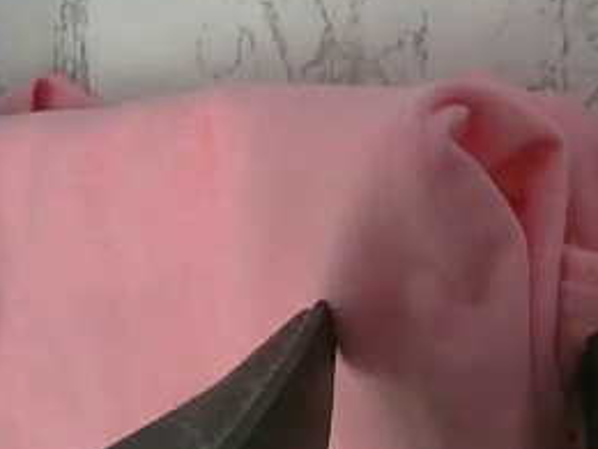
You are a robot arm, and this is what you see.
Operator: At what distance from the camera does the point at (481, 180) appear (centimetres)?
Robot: 13.1 centimetres
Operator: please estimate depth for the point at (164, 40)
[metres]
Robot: 0.220 metres
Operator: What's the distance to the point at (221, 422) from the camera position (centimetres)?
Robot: 10.1 centimetres
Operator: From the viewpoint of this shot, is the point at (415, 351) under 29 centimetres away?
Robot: Yes
